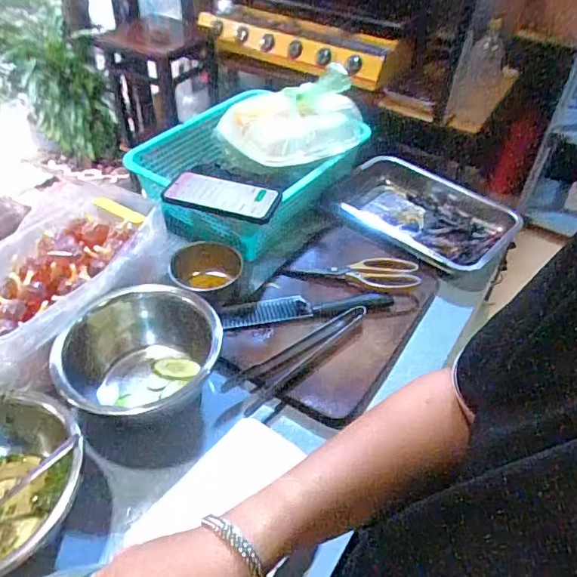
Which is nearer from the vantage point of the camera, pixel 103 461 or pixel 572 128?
pixel 103 461

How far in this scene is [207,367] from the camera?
61.6 cm

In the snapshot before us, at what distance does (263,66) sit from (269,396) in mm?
1487

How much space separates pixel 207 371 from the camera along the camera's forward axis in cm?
60.9

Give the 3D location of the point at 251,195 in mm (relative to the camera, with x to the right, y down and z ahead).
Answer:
(-55, -141, 757)

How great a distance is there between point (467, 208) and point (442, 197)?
5.2cm

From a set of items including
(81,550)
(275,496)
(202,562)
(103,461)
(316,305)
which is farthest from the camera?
(316,305)

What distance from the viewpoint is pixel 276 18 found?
1674mm

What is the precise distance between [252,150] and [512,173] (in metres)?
1.779

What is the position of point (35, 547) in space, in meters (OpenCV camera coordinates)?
(-0.238, 0.244, 0.472)

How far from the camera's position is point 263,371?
0.649m

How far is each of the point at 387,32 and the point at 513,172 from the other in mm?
875

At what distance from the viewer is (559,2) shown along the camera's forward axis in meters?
2.087

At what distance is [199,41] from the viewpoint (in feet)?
5.678

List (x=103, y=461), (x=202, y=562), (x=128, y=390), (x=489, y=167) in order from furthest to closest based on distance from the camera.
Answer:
(x=489, y=167) → (x=128, y=390) → (x=103, y=461) → (x=202, y=562)

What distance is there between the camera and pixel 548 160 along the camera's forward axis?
7.552 feet

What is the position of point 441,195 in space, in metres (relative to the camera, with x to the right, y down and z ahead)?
(0.302, -0.184, 0.988)

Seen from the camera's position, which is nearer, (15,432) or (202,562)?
(202,562)

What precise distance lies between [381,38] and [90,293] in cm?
160.4

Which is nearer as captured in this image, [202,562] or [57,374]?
[202,562]

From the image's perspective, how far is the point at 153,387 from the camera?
649 millimetres

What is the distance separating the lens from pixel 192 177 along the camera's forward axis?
0.749 meters

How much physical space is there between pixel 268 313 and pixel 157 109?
1.697 meters
